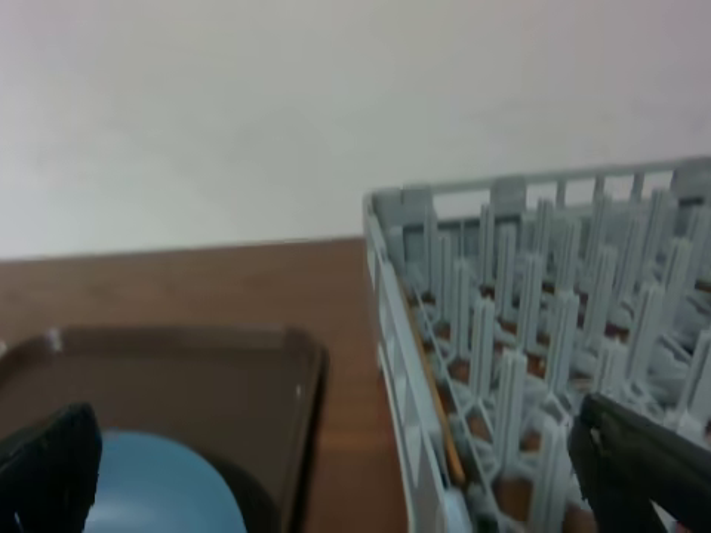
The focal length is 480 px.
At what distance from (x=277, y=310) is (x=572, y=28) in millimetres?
433

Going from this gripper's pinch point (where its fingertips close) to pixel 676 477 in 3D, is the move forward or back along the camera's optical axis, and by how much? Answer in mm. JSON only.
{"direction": "back", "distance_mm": 26}

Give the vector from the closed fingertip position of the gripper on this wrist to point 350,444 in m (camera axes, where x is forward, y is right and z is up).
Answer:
(0.229, 0.002, -0.086)

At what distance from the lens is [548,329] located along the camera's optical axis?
0.41m

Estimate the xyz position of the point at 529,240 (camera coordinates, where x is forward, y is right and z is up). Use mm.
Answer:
(507, 179, 27)

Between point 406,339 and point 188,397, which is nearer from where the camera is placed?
point 406,339

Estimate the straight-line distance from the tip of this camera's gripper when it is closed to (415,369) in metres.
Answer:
0.15

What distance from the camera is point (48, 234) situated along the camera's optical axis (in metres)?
0.63

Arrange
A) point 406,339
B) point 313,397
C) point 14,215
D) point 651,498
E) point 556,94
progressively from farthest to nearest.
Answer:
point 14,215, point 556,94, point 313,397, point 406,339, point 651,498

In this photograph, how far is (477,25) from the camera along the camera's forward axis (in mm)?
522

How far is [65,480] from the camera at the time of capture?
0.275ft

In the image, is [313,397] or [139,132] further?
[139,132]

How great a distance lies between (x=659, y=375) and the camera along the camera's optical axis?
341 millimetres

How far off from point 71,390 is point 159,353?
0.08 meters

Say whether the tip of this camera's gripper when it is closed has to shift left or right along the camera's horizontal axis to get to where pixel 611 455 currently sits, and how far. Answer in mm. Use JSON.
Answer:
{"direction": "right", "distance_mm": 48}

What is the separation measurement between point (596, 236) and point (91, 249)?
0.62 meters

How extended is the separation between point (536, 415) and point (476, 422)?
0.04 meters

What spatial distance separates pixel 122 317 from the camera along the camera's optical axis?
0.49m

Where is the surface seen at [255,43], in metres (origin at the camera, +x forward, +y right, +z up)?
(0.529, -0.112, 0.249)

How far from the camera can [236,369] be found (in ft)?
1.32

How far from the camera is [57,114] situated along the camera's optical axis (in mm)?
564

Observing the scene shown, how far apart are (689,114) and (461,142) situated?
0.26 m

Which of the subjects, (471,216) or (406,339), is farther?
(471,216)

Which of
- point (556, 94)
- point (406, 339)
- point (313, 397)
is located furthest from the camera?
point (556, 94)

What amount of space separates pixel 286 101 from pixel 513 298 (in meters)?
0.33

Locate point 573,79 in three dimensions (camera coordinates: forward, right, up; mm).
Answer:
(545, 242, 208)

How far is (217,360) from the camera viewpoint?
416mm
